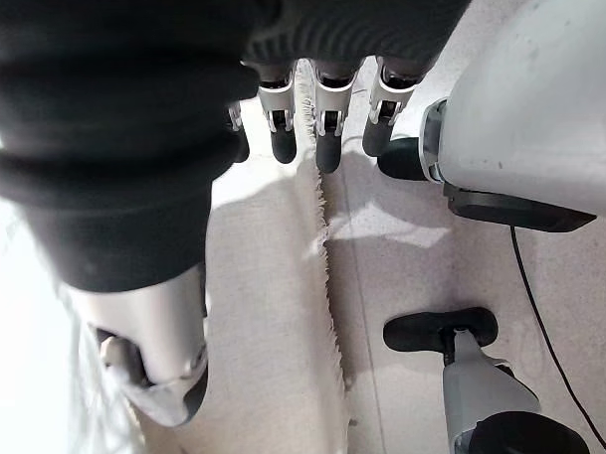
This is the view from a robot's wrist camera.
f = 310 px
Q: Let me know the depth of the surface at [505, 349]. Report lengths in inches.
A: 22.9 inches
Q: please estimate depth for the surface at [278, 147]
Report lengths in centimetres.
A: 17.7 centimetres
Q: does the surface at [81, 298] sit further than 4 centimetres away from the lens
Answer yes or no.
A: yes
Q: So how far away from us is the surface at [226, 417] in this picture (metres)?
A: 0.338 metres
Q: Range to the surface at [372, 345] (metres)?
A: 0.614 metres
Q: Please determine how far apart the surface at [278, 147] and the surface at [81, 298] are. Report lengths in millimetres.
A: 132 millimetres
